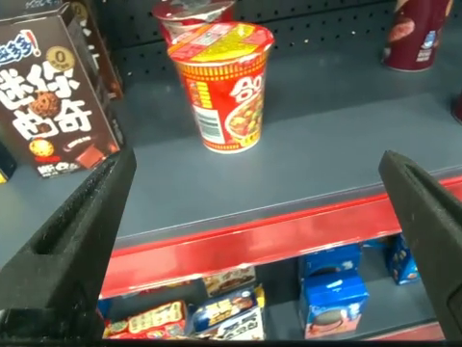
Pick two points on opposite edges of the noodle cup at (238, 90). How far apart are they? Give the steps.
True size ≈ 12.1 cm
Edge pixels: (212, 24), (258, 139)
Apparent size = √((258 − 212)² + (139 − 24)²) = 124 px
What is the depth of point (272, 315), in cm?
60.9
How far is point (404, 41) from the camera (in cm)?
40.1
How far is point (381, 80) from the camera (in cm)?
41.8
